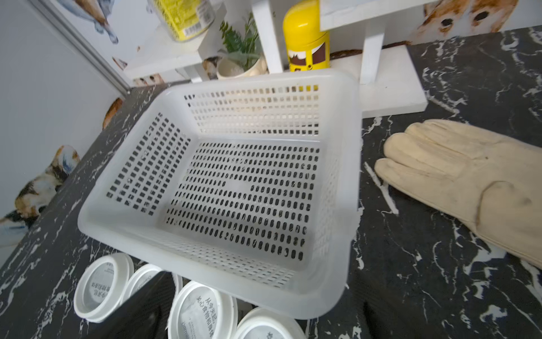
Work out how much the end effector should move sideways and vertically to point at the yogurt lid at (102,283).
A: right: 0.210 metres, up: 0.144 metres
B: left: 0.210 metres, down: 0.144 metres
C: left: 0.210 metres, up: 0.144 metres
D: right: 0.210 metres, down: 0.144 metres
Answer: B
